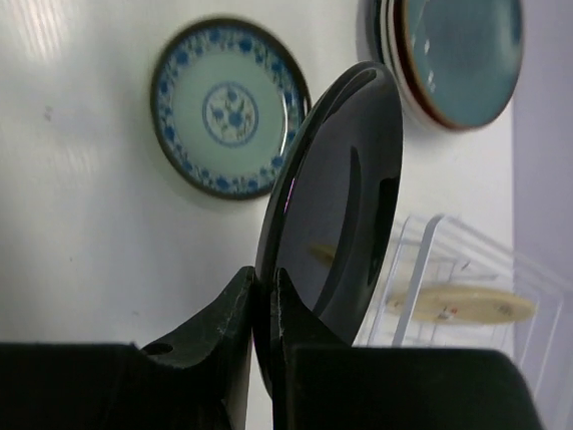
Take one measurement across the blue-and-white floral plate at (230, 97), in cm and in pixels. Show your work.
Actual span ≈ 14.5 cm
Edge pixels: (188, 181), (260, 29)
Span in pixels = √((260 − 188)² + (181 − 29)²) = 168 px
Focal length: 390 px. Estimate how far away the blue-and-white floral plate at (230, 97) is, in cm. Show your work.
Depth = focal length × actual span / span in pixels = 390 × 14.5 / 168 = 33.7 cm
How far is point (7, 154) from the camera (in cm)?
26.3
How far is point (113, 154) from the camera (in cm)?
29.9
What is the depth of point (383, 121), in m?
0.192
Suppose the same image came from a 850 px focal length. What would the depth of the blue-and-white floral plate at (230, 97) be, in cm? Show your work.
Depth = focal length × actual span / span in pixels = 850 × 14.5 / 168 = 73.4 cm
